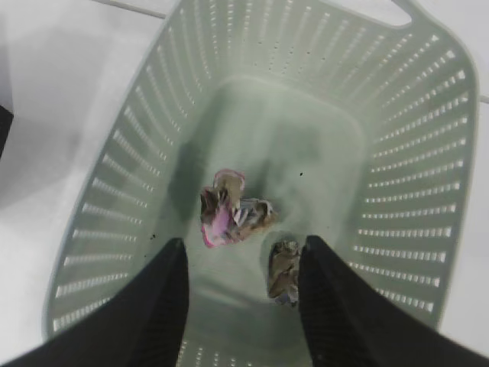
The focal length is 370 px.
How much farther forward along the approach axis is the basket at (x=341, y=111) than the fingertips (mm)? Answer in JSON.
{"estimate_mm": 153}
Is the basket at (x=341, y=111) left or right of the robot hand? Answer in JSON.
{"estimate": "right"}
